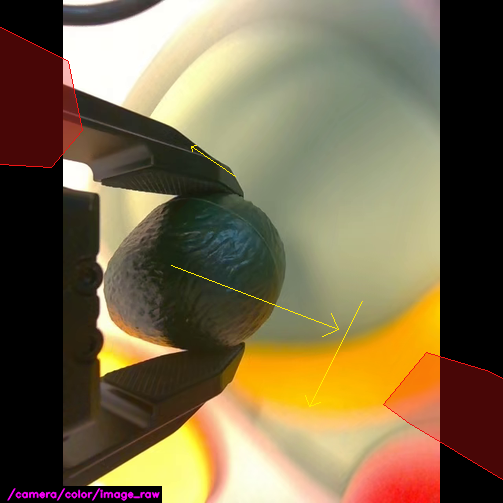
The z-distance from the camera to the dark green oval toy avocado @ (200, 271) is 9.4 cm.
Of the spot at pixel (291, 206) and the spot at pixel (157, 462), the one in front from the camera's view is the spot at pixel (291, 206).
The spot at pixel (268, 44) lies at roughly 15.4 cm from the camera.
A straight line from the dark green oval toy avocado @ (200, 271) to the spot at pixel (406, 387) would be 15.9 cm long.
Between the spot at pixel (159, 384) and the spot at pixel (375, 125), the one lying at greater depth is the spot at pixel (375, 125).
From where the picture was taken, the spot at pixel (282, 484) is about 23.1 cm away.
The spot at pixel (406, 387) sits 18.3 cm from the camera.
